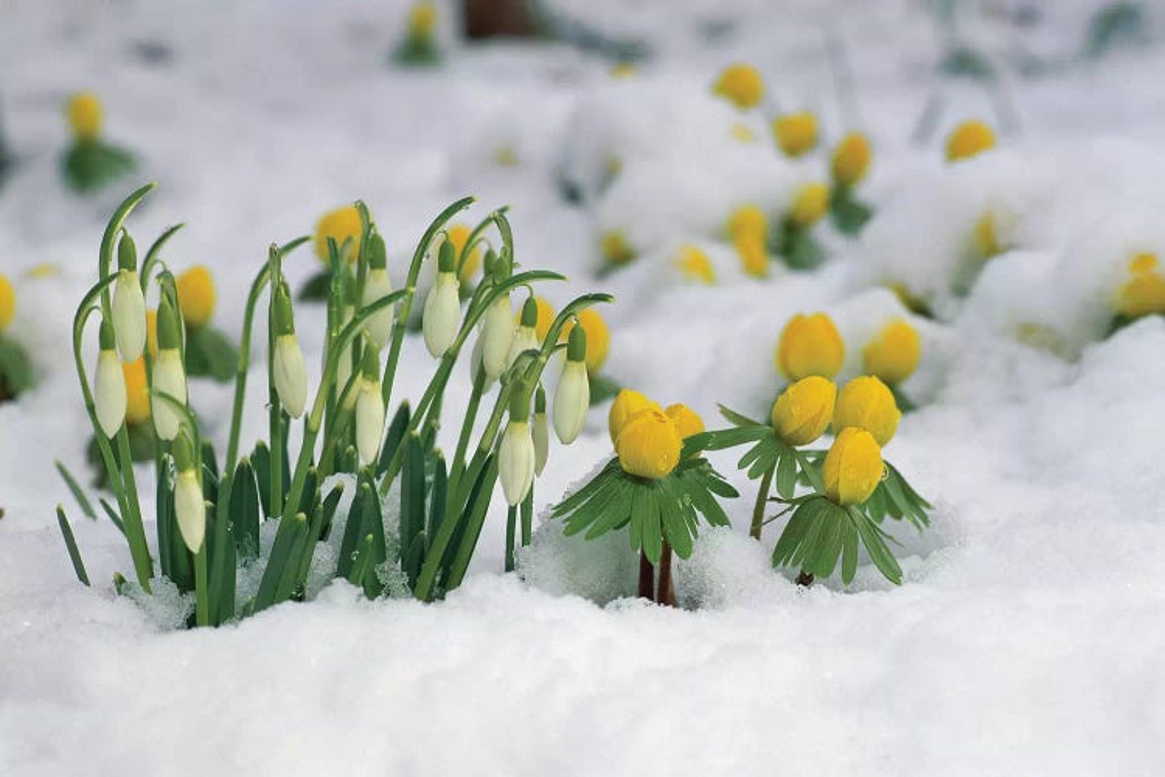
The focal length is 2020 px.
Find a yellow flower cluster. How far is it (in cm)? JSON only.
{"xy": [650, 434], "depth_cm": 58.7}
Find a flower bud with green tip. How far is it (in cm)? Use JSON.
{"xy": [168, 373], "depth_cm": 56.8}
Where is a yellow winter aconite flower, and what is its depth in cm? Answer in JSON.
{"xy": [852, 466], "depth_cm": 59.6}
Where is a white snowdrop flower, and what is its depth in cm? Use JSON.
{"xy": [109, 384], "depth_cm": 56.5}
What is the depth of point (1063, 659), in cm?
58.1
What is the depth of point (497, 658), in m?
0.57
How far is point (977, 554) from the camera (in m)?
0.65
